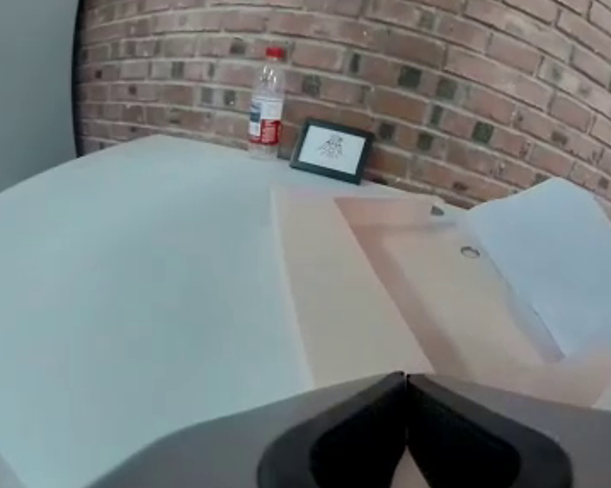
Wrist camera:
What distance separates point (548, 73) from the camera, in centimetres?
30.2 cm
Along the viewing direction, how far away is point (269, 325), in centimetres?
24.1 cm
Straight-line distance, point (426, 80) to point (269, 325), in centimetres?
50.7 cm
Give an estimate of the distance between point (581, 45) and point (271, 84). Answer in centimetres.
64.6 cm
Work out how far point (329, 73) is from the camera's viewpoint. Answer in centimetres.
48.3 cm
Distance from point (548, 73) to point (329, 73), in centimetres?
45.6 cm
